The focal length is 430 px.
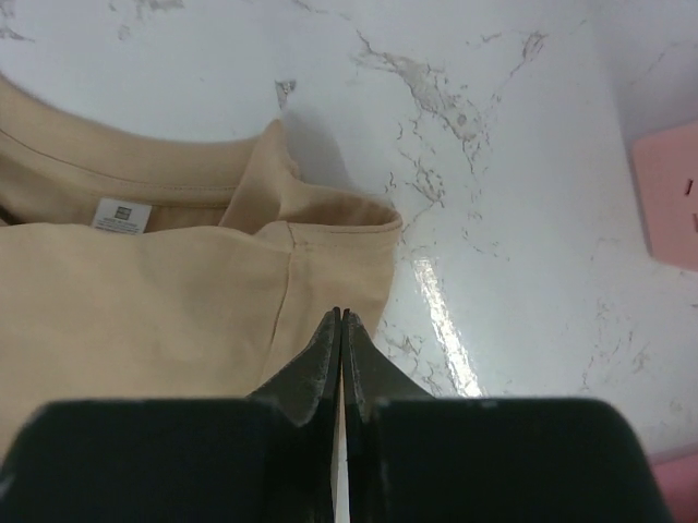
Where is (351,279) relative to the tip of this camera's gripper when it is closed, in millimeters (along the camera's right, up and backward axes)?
(4, 13, -42)

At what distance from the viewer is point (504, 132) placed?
191 mm

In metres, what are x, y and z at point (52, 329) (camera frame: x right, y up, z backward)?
(-0.137, -0.031, -0.197)

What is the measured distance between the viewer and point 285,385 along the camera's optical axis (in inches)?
3.35

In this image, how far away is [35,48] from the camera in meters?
0.194

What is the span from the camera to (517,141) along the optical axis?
191 mm

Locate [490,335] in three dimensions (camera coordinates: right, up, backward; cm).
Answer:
(7.0, -3.5, -20.7)

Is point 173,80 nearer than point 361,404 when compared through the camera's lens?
No

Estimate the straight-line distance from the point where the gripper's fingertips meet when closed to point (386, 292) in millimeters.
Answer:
55

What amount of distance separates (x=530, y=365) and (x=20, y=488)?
0.703 feet

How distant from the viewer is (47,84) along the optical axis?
19.6 centimetres

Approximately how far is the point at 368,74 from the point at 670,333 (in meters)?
0.189

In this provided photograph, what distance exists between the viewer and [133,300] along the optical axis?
0.186 metres

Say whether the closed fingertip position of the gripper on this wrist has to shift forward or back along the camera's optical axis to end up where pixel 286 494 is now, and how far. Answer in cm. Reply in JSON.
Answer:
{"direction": "back", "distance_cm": 10.3}

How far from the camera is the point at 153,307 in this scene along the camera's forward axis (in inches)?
7.33

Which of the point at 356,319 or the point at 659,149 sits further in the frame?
the point at 659,149

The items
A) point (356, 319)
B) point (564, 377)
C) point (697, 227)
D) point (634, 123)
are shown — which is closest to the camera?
point (356, 319)

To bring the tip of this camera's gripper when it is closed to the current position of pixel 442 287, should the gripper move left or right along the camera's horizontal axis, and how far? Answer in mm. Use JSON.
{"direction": "right", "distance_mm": 47}

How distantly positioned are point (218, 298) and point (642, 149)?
19.5cm

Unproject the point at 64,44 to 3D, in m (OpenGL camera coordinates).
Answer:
(-0.129, 0.100, -0.193)

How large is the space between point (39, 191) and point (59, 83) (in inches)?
2.02

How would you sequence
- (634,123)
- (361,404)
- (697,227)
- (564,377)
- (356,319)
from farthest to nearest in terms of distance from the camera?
1. (564,377)
2. (634,123)
3. (697,227)
4. (356,319)
5. (361,404)

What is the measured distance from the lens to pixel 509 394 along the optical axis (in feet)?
0.695

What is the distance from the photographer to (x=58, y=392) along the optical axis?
20.4 cm

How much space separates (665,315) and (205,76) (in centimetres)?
24.3

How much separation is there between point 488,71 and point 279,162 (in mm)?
100

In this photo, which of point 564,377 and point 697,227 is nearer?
point 697,227
